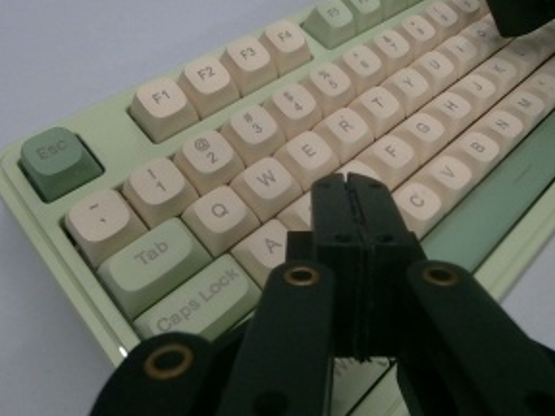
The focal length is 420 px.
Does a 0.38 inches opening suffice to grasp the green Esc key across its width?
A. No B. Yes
A
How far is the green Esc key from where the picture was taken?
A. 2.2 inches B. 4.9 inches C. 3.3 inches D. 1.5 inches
B
